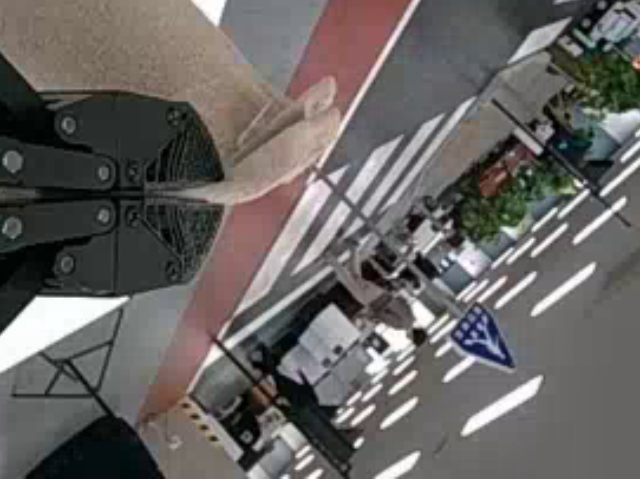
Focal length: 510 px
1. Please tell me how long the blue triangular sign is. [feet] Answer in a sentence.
The longest measurement of the blue triangular sign is around 1.4 feet.
